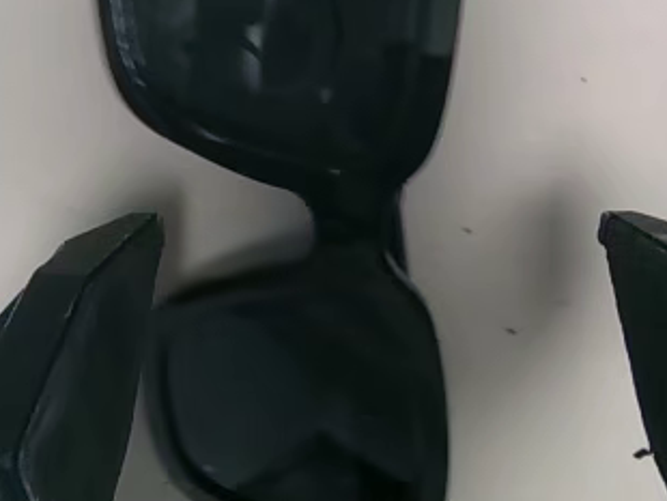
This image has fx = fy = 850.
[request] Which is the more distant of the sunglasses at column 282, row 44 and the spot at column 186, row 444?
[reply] The farther one is the spot at column 186, row 444.
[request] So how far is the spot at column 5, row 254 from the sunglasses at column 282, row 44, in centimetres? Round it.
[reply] Roughly 6 cm.
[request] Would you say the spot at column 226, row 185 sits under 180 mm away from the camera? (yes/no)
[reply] Yes.
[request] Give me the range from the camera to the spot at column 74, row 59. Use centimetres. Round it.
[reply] Somewhere near 13 cm.
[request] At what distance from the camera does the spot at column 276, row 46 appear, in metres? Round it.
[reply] I'd say 0.13 m.
